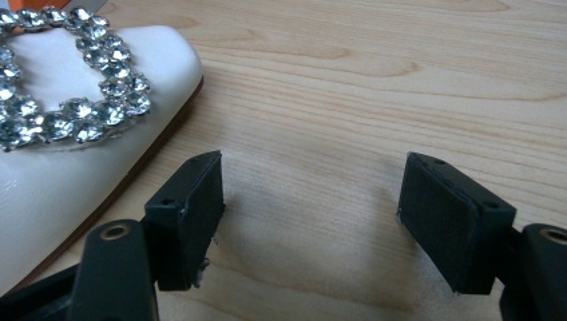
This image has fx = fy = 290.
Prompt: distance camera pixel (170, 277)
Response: 0.067 m

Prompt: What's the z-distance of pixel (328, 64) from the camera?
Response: 0.144 m

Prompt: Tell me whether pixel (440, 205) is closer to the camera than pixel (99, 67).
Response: yes

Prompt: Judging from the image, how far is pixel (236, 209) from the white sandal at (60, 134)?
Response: 0.059 m

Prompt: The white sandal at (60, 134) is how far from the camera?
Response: 0.081 m

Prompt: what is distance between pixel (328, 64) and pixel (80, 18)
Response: 0.103 m

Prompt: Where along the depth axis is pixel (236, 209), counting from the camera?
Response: 0.109 m

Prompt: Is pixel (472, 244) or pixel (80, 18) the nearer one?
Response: pixel (472, 244)

